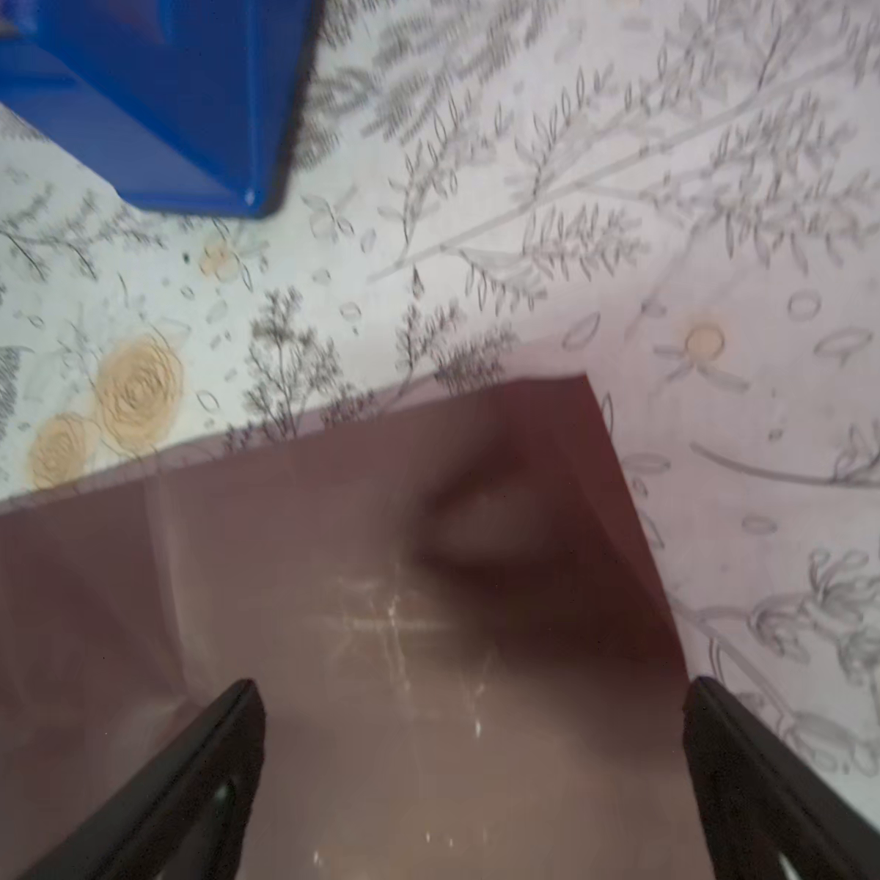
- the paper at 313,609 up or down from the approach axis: down
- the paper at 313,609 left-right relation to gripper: left
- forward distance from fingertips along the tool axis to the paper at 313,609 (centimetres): 4.5
